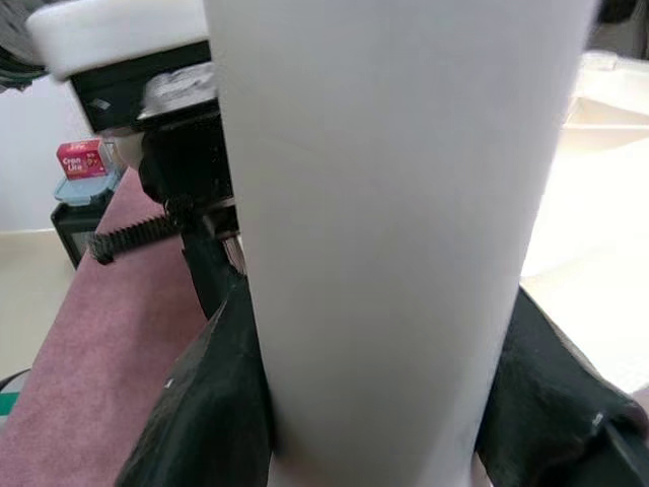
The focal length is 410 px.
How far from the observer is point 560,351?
0.057m

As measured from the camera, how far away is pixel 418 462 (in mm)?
62

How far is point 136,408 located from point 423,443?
17.3 centimetres

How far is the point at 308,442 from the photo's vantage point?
63 millimetres

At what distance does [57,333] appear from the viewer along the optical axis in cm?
22.2

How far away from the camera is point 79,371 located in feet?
0.669

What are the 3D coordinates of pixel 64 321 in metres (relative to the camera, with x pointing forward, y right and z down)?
(0.228, -0.144, 0.046)

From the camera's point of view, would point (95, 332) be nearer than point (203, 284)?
No

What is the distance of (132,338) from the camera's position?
219 mm

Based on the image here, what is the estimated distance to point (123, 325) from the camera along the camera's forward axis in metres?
0.226

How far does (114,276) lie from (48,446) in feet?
0.335

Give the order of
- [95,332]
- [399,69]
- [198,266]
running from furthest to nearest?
[95,332] > [198,266] > [399,69]

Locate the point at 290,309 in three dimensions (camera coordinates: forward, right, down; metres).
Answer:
(0.055, -0.005, 0.010)

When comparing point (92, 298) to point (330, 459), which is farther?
point (92, 298)

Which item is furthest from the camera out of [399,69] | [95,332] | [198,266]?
[95,332]

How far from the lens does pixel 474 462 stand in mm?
67

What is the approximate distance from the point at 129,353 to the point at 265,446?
17.9 centimetres

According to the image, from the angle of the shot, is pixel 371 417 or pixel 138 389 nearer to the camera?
pixel 371 417

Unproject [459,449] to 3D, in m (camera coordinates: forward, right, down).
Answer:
(0.062, 0.020, 0.032)

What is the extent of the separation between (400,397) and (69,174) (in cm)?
127.5

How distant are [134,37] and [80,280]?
211 millimetres

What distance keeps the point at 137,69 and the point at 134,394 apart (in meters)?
0.163

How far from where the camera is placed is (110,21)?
8.1 cm
